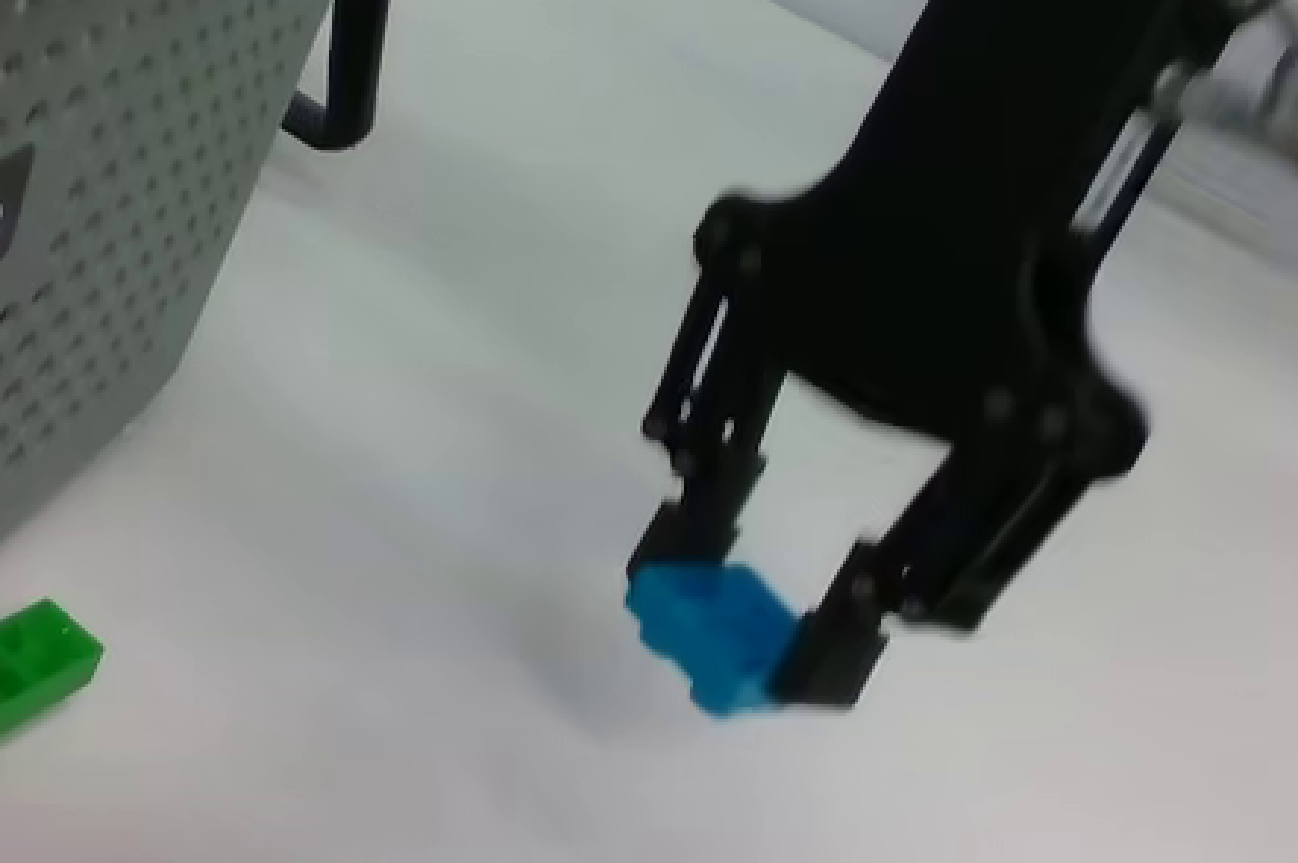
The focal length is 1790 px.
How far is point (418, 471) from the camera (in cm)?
43.9
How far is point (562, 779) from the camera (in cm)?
36.7
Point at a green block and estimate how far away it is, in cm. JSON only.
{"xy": [30, 661], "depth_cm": 32.5}
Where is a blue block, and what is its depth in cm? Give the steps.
Pixel: (715, 620)
Edge pixels: (664, 563), (765, 682)
Size in pixels = sqrt((765 - 664)^2 + (682 - 563)^2) = 156 px
Physical size: about 3.2 cm
Distance = focal length * physical size / size in pixels = 1790 * 3.2 / 156 = 36.7 cm
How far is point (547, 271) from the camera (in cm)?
55.9
